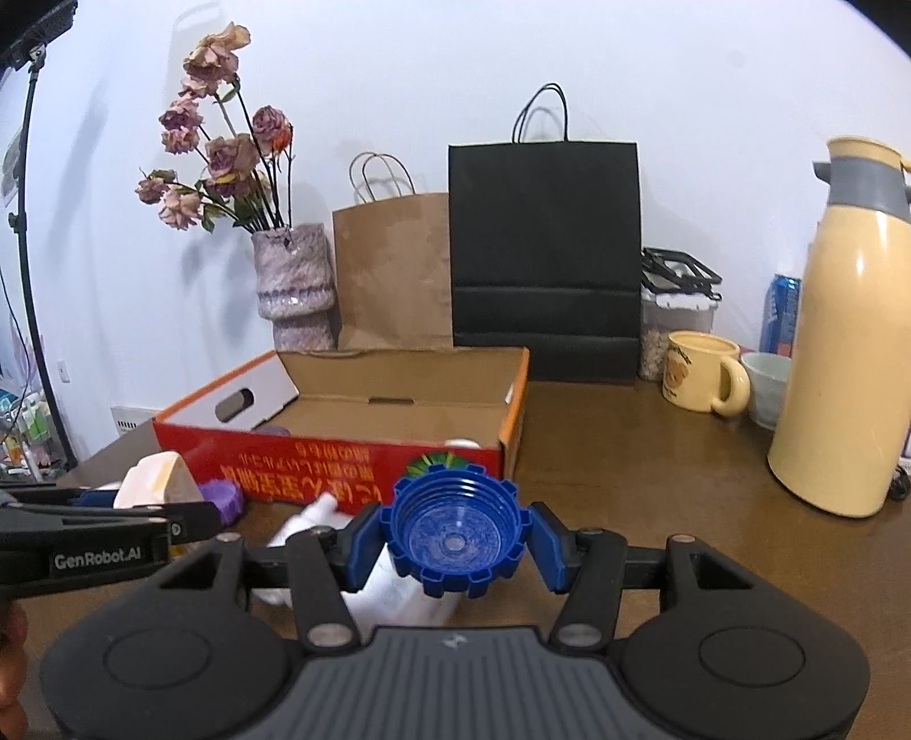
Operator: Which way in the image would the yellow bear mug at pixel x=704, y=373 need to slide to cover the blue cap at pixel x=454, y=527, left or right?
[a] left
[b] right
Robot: [a]
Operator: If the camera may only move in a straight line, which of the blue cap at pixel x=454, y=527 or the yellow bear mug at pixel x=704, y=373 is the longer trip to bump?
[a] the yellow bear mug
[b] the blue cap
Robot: [a]
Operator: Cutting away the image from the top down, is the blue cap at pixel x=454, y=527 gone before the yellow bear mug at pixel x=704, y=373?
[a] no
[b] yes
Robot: [a]
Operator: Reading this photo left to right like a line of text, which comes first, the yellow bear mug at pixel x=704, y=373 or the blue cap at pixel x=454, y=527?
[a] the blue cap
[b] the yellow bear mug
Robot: [a]
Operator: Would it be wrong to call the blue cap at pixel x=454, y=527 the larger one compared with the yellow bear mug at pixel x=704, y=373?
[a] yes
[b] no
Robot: [a]
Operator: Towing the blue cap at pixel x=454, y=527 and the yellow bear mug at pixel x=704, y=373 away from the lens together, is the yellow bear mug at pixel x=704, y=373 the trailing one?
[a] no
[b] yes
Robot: [a]
